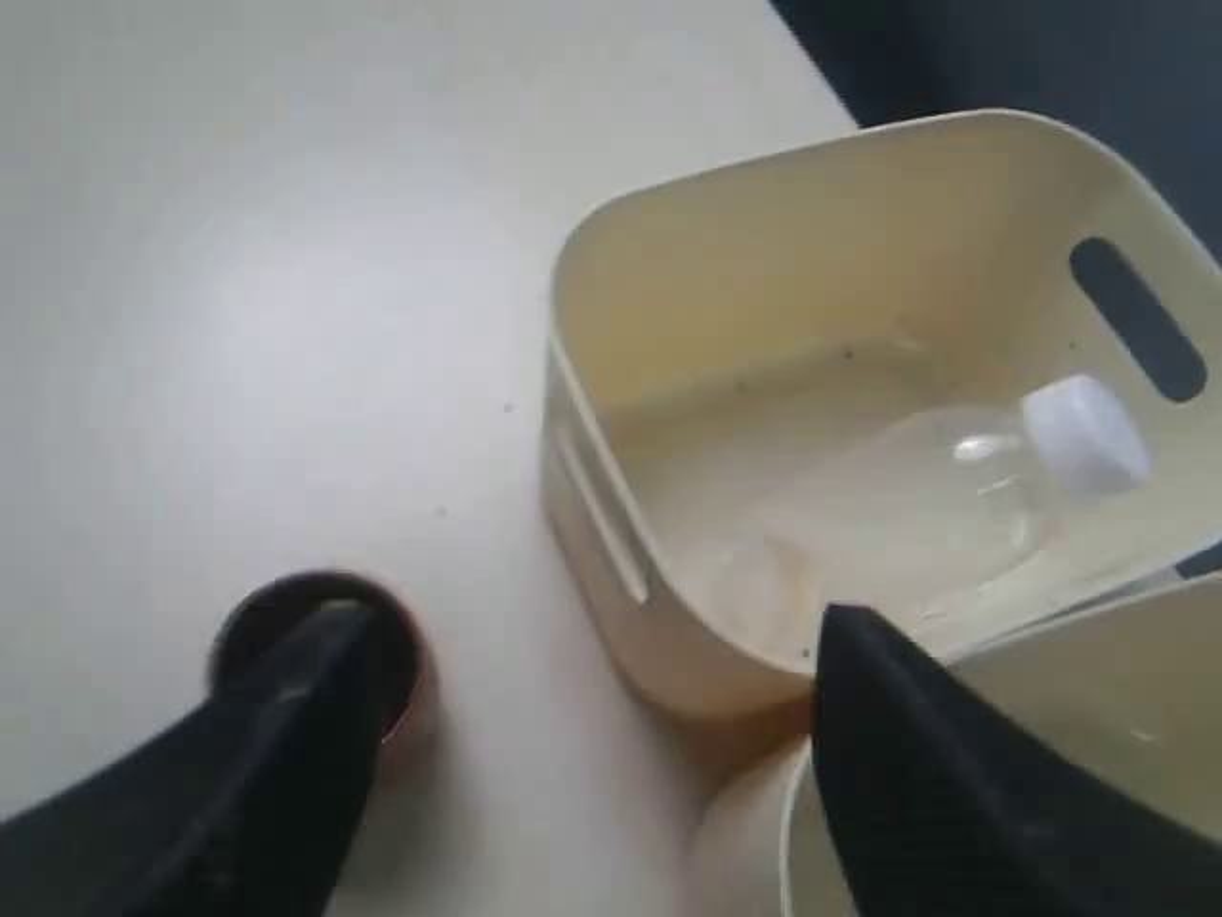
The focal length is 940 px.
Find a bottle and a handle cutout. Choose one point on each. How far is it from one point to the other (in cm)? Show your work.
Bottle: pixel (944, 501), depth ≈ 44.1 cm
Handle cutout: pixel (1180, 381), depth ≈ 39.6 cm
Gap across the image ≈ 9.8 cm
Depth gap = 44.1 - 39.6 = 4.5 cm
Distance = sqrt(gap across the image^2 + depth gap^2) = sqrt(9.8^2 + 4.5^2) = 10.8 cm
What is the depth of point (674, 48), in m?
0.563
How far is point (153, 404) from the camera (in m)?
0.405
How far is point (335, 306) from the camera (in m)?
0.442
